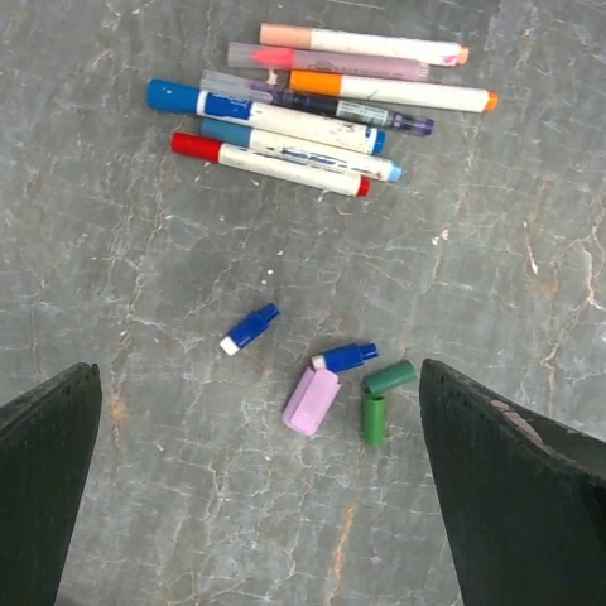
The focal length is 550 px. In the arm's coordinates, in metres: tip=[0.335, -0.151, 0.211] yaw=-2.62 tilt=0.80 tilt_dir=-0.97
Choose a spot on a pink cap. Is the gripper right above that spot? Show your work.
Pink cap: at (317, 388)
Spot straight below the gripper: (286, 308)
Error right in the picture ≈ 0.019 m
Error up in the picture ≈ -0.047 m
Picture right, in the arm's axes = (cos(yaw), sin(yaw)) = (cos(-2.62), sin(-2.62)) = (-0.867, -0.498)
Picture up, in the arm's axes = (-sin(yaw), cos(yaw)) = (0.498, -0.867)
Move = error right * picture right + error up * picture up = 0.019 * (-0.867, -0.498) + (-0.047) * (0.498, -0.867) = (-0.040, 0.031) m
New position = tip + move = (0.335, -0.151) + (-0.040, 0.031) = (0.295, -0.120) m
Length of the move = sqrt((-0.040)^2 + 0.031^2) = 0.051 m
Lined up (within 0.02 m)? 0.051 >= 0.02, so no
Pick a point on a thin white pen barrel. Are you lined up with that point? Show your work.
Thin white pen barrel: at (243, 158)
Spot straight below the gripper: (286, 308)
Error right in the picture ≈ -0.026 m
Error up in the picture ≈ 0.092 m
Picture right, in the arm's axes = (cos(yaw), sin(yaw)) = (cos(-2.62), sin(-2.62)) = (-0.867, -0.498)
Picture up, in the arm's axes = (-sin(yaw), cos(yaw)) = (0.498, -0.867)
Move = error right * picture right + error up * picture up = -0.026 * (-0.867, -0.498) + 0.092 * (0.498, -0.867) = (0.068, -0.067) m
New position = tip + move = (0.335, -0.151) + (0.068, -0.067) = (0.403, -0.218) m
Length of the move = sqrt(0.068^2 + (-0.067)^2) = 0.095 m
Lined up (within 0.02 m)? 0.095 >= 0.02, so no
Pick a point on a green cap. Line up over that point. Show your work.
Green cap: at (373, 413)
Spot straight below the gripper: (286, 308)
Error right in the picture ≈ 0.054 m
Error up in the picture ≈ -0.065 m
Picture right, in the arm's axes = (cos(yaw), sin(yaw)) = (cos(-2.62), sin(-2.62)) = (-0.867, -0.498)
Picture up, in the arm's axes = (-sin(yaw), cos(yaw)) = (0.498, -0.867)
Move = error right * picture right + error up * picture up = 0.054 * (-0.867, -0.498) + (-0.065) * (0.498, -0.867) = (-0.079, 0.029) m
New position = tip + move = (0.335, -0.151) + (-0.079, 0.029) = (0.256, -0.122) m
Length of the move = sqrt((-0.079)^2 + 0.029^2) = 0.084 m
Lined up to begin with (within 0.02 m)? 0.084 >= 0.02, so no
